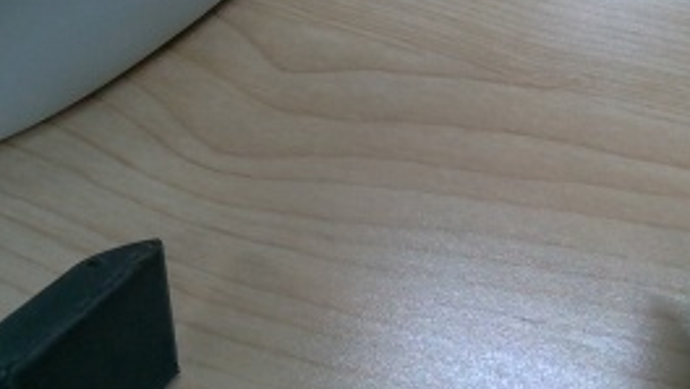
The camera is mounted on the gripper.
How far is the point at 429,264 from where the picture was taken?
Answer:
4.2 inches
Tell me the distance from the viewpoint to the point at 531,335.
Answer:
3.9 inches
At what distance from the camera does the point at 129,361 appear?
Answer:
3.0 inches
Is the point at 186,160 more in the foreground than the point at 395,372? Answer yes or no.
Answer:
no
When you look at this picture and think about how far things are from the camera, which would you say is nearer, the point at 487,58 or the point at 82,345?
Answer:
the point at 82,345
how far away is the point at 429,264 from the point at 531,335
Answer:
0.9 inches
